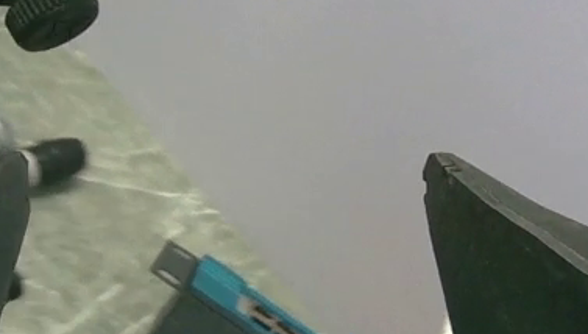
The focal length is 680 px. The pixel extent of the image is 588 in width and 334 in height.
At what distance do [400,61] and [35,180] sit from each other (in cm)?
36.7

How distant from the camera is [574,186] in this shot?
0.590 m

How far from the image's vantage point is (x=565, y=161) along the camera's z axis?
588mm

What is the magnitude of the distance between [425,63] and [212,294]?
0.369 meters

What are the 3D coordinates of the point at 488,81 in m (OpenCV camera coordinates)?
(0.170, -0.076, 0.601)

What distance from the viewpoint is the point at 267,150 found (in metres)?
0.742

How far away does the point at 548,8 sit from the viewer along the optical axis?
1.833ft

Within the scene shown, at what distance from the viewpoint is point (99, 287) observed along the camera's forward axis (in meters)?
0.643

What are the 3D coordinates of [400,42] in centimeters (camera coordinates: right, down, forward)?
(9.8, -11.6, 63.1)

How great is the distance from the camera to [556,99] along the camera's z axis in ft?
1.890

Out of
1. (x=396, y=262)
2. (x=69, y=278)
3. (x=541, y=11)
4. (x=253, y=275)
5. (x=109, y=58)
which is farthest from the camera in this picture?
(x=109, y=58)

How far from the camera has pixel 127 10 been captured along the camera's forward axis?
79.0 cm

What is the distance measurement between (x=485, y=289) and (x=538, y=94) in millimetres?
504

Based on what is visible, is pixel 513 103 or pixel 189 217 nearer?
pixel 513 103

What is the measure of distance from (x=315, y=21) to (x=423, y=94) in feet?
0.425

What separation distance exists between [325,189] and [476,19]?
236 millimetres

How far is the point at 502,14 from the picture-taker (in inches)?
22.75

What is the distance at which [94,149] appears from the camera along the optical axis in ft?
2.452

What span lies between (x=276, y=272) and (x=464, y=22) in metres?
0.350

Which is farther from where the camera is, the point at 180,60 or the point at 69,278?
the point at 180,60

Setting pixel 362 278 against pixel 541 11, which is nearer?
pixel 541 11

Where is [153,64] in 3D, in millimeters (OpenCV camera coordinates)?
(-168, -122, 791)

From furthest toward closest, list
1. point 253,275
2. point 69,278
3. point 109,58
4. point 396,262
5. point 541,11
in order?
point 109,58, point 253,275, point 396,262, point 69,278, point 541,11
